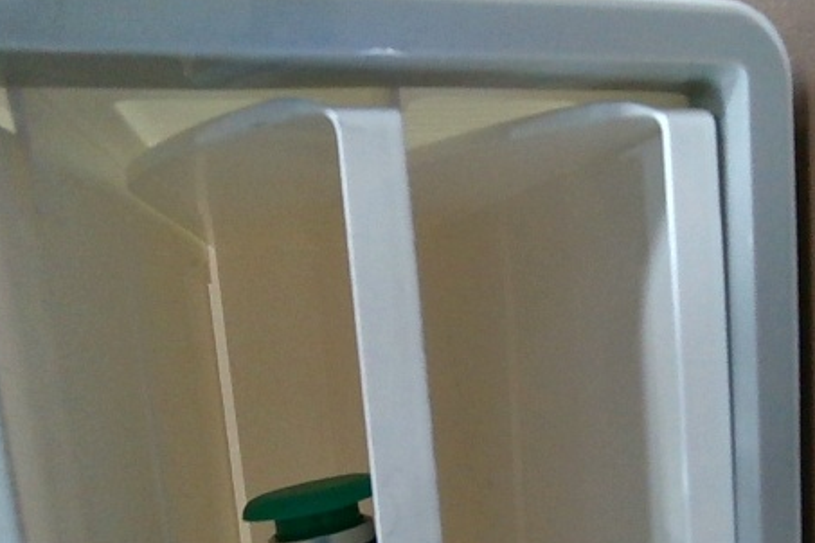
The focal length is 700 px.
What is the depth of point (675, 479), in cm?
14.8
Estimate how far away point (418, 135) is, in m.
0.158
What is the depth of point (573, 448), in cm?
21.2
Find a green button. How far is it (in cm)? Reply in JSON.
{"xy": [312, 509], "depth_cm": 19.2}
